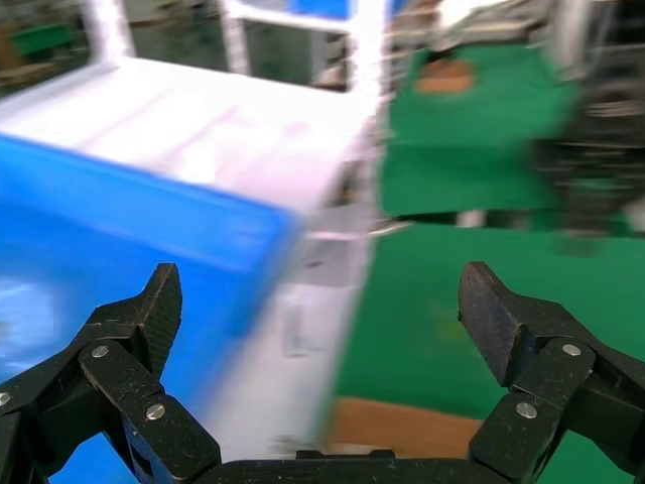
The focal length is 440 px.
> the camera and the spot at [347, 137] less than 1 meter apart? Yes or no?
yes
> Between the spot at [585, 287] and the cardboard box at [404, 429], how far is it?
around 0.426 meters
> The spot at [603, 376] and the spot at [526, 238]: distance?
around 0.726 meters
> Say the depth of the cardboard box at [404, 429].
around 0.437 meters
> If you stretched a string from the spot at [283, 141] straight to the spot at [347, 137], how long would it be?
around 0.083 meters
> Is the spot at [410, 281] out past 1 meter from the camera? Yes or no?
no
> the spot at [283, 141] vs the spot at [526, 238], which is further away
the spot at [526, 238]
